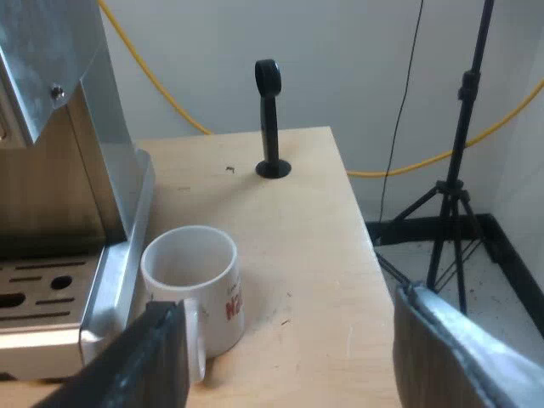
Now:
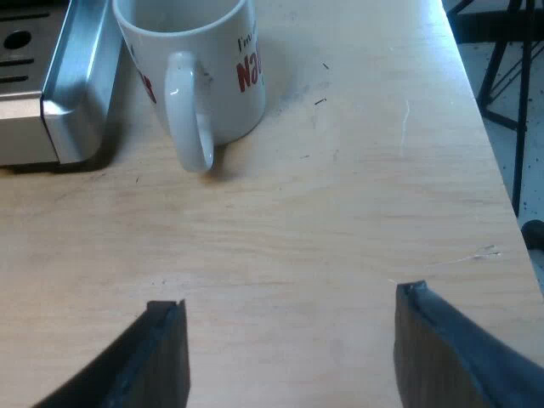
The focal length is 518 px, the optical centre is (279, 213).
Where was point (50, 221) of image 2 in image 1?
out of view
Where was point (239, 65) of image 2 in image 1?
[227, 303]
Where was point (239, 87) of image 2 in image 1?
[226, 317]
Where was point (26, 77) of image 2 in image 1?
[69, 312]
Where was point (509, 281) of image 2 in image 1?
out of view
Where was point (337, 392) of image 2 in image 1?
out of view
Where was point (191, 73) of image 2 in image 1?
[195, 313]
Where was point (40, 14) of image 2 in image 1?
[79, 262]
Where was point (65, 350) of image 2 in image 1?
out of view
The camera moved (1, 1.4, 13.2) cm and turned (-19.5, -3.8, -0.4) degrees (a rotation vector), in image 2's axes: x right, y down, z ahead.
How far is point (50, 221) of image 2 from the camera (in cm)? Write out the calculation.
Same point in image 1: out of view, so can't triangulate
Depth ≈ 34.2 cm
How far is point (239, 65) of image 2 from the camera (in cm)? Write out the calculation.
Same point in image 1: (227, 303)
Lens distortion: small
With the camera's turn undone = (227, 303) rotated by (19.5, 3.8, 0.4) degrees = (262, 125)
Shift in y = 125 - 65 = 60 px
Pixels from centre = 125 - 213 = -88 px
Depth = (focal length × move down - pixels from centre × move ahead) / shift = (518 × 1.4 - (-88) × 13.2) / 60 = (725.2 - (-1161.6)) / 60 = 1886.8 / 60 = 31.4 cm
